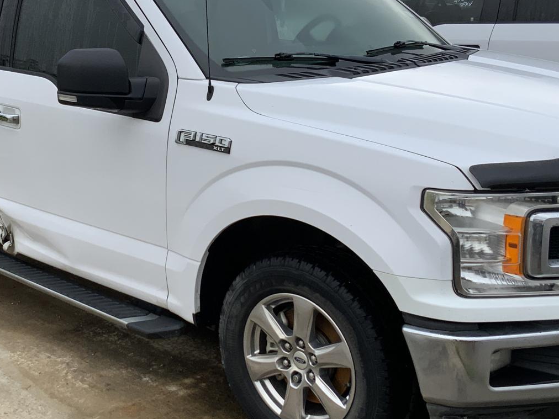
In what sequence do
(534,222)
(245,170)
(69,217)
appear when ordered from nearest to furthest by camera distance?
(534,222)
(245,170)
(69,217)

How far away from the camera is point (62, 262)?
4274mm

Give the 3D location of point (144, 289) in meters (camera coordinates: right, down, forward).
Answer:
(-0.58, 0.35, 3.91)

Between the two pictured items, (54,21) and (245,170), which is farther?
(54,21)

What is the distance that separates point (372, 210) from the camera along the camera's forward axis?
3.05 metres

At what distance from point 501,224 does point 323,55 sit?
131 cm

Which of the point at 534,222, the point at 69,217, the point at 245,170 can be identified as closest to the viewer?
the point at 534,222

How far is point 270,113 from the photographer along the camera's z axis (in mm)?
3378

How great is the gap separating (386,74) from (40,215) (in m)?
1.79

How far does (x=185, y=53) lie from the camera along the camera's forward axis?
3680 mm

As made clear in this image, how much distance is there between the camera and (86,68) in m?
3.53

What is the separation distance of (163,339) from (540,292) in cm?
233

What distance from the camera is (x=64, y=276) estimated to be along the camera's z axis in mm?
4631

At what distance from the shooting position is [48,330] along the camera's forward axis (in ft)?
15.9

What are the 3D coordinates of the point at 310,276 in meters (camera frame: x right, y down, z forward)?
(0.11, 0.24, 3.24)

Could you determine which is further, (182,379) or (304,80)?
(182,379)

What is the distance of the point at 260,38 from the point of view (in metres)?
3.90

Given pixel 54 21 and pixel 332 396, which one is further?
pixel 54 21

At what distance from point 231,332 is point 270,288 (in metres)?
0.30

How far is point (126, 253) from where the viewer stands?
3.94 metres

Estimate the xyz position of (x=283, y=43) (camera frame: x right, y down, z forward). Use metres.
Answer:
(0.02, -0.71, 3.92)

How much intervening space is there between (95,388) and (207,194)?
1.22m

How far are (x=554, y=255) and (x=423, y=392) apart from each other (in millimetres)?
614
